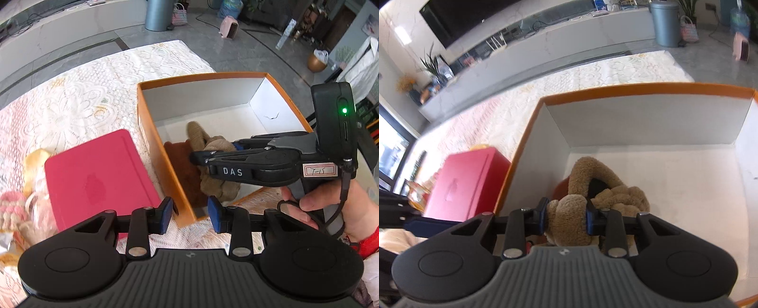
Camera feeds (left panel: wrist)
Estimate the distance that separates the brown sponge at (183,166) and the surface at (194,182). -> 3.2 centimeters.
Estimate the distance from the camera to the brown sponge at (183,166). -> 28.0 centimeters.
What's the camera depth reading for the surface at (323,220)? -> 13.4 centimeters.
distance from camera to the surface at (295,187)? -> 15.8 centimeters.
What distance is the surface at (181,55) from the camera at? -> 46.6 centimeters.
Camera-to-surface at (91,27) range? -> 99.2 centimeters.
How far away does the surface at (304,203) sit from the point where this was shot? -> 13.5 centimeters.
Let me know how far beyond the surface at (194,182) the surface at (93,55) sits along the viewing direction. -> 70.8 centimeters.
